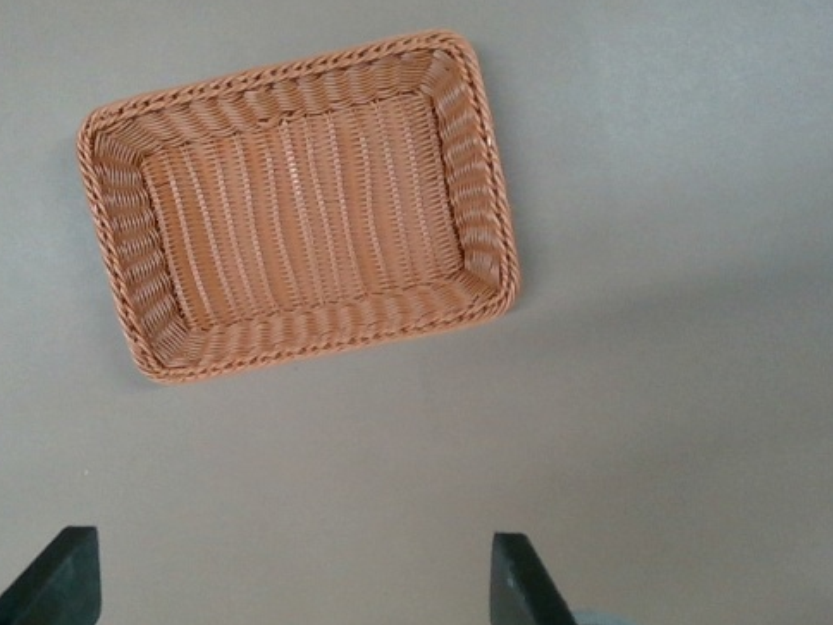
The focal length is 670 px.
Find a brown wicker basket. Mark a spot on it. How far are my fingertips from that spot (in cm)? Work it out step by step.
Where the fingertips would meet: pixel (297, 569), depth ≈ 16.4 cm
Brown wicker basket: pixel (302, 207), depth ≈ 61.9 cm
Ahead = object depth - fingertip depth = 61.9 - 16.4 = 45.5 cm
Right of the fingertips ≈ -2.4 cm
Down from the fingertips ≈ -16.4 cm
Distance = √(ahead² + right² + down²) = √(45.5² + (-2.4)² + (-16.4)²) = 48.4 cm
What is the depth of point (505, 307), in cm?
57.0
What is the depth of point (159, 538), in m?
0.676
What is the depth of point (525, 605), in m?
0.121
